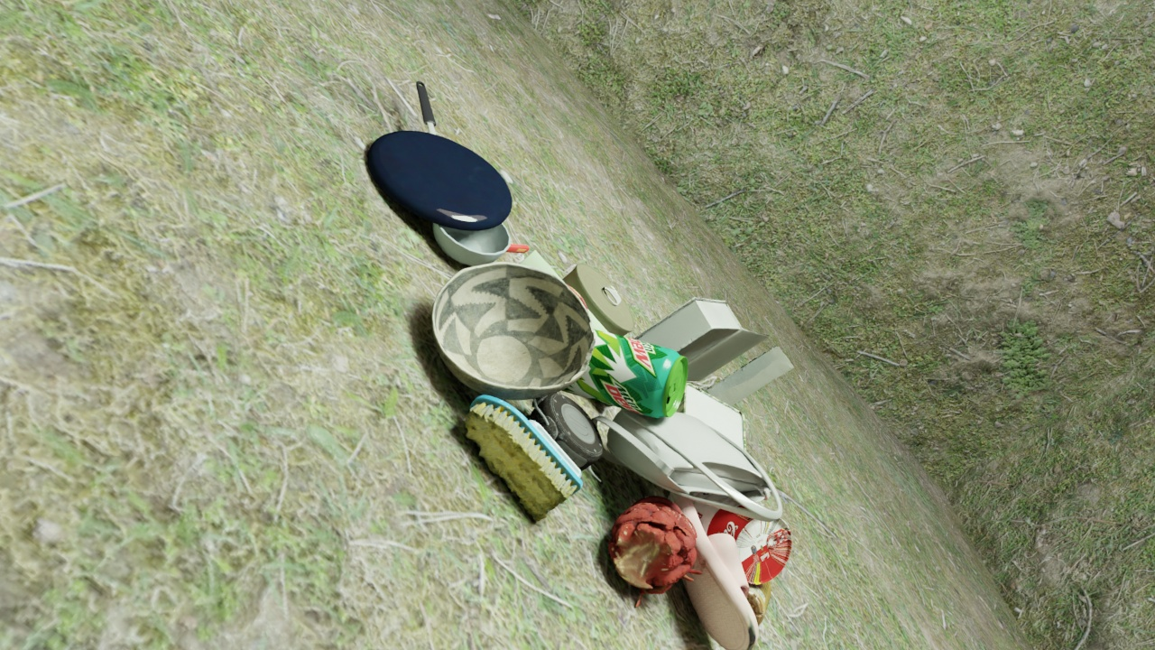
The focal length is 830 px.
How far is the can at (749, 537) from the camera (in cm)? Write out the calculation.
Edge pixels: (701, 521), (791, 540)
Physical size ~ 11.5 cm
Size in the image = sqrt((791 - 701)**2 + (540 - 521)**2) = 92 px
Distance = focal length * physical size / size in the image = 830 * 11.5 / 92 = 103.8 cm
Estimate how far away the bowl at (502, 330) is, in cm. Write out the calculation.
Edge pixels: (432, 330), (593, 331)
Physical size ~ 17.6 cm
Size in the image = sqrt((593 - 432)**2 + (331 - 330)**2) = 161 px
Distance = focal length * physical size / size in the image = 830 * 17.6 / 161 = 90.7 cm
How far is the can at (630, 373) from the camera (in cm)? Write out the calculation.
Edge pixels: (588, 362), (685, 391)
Physical size ~ 11.9 cm
Size in the image = sqrt((685 - 588)**2 + (391 - 362)**2) = 101 px
Distance = focal length * physical size / size in the image = 830 * 11.9 / 101 = 97.8 cm
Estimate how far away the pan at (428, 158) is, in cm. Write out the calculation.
Edge pixels: (416, 88), (511, 200)
Physical size ~ 20.3 cm
Size in the image = sqrt((511 - 416)**2 + (200 - 88)**2) = 147 px
Distance = focal length * physical size / size in the image = 830 * 20.3 / 147 = 114.6 cm
